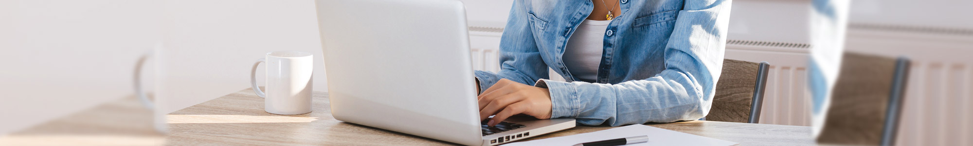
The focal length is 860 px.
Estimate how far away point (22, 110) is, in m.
0.539
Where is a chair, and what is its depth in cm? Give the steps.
Pixel: (738, 91)
Edge pixels: (725, 120), (754, 62)
Apparent size = sqrt((754 - 725)^2 + (120 - 62)^2) = 65 px
True size ≈ 12.7 cm
Depth = focal length * true size / apparent size = 860 * 12.7 / 65 = 168.0 cm
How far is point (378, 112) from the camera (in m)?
1.224
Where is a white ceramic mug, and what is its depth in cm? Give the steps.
Pixel: (286, 82)
Edge pixels: (285, 114), (286, 51)
Apparent size = sqrt((286 - 285)^2 + (114 - 51)^2) = 63 px
True size ≈ 9.9 cm
Depth = focal length * true size / apparent size = 860 * 9.9 / 63 = 135.1 cm
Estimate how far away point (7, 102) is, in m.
0.540
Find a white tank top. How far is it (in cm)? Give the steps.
Pixel: (585, 49)
Edge pixels: (578, 78), (593, 20)
Apparent size = sqrt((593 - 578)^2 + (78 - 20)^2) = 60 px
True size ≈ 12.1 cm
Depth = focal length * true size / apparent size = 860 * 12.1 / 60 = 173.4 cm
